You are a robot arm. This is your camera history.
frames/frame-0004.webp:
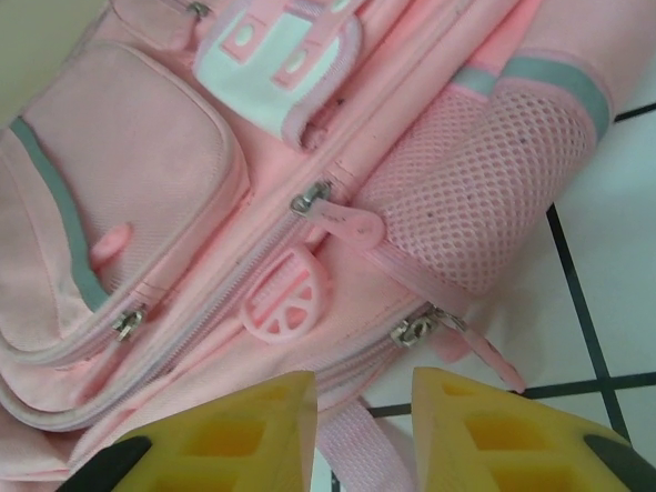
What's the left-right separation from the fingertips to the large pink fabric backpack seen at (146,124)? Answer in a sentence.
The lateral shift required before the jaws line up with the large pink fabric backpack seen at (146,124) is 118 mm left.
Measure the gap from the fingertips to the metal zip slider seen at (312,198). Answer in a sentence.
The metal zip slider seen at (312,198) is located 91 mm from the end effector's fingertips.
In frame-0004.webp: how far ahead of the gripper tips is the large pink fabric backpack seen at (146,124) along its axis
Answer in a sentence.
The approach depth from the fingertips to the large pink fabric backpack seen at (146,124) is about 173 mm.
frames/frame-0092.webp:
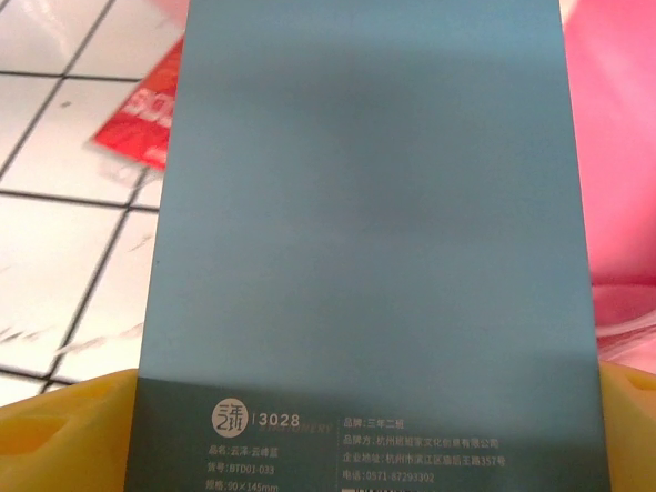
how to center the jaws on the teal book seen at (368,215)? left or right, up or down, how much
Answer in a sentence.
To point right at the teal book seen at (368,215), I need to shift 1 mm right and 33 mm up.
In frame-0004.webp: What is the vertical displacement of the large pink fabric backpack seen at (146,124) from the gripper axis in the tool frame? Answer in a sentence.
The gripper's vertical error to the large pink fabric backpack seen at (146,124), expressed in its own frame, is 17 mm up.
